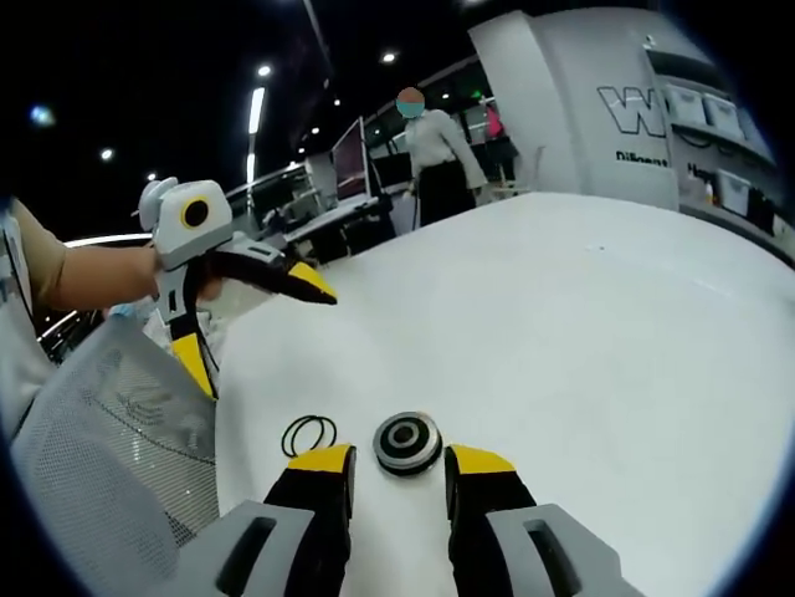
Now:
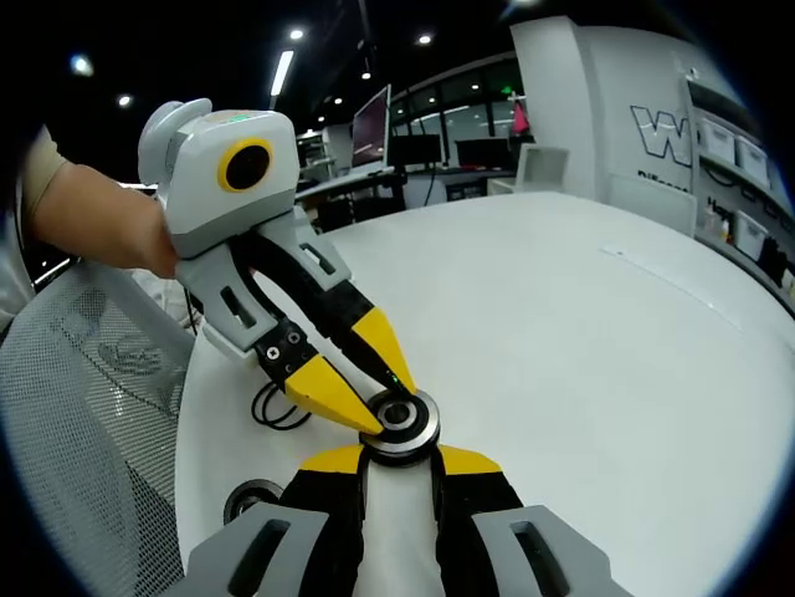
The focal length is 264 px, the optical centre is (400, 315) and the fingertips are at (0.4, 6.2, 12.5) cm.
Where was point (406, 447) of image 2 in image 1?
[412, 460]
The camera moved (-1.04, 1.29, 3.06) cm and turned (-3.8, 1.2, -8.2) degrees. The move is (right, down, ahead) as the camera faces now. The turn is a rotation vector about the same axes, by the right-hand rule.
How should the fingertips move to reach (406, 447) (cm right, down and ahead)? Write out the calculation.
In image 1: (412, 460)
Lens distortion: too large to triangulate
Depth by eye ≈ 11.3 cm
Right of the camera ≈ 0.3 cm
Down from the camera ≈ 6.2 cm
Offset = (right, down, depth) - fingertips = (0.3, 6.2, 11.3) - (0.4, 6.2, 12.5) = (-0.1, 0.0, -1.2) cm
Would the fingertips close on that exact spot? yes
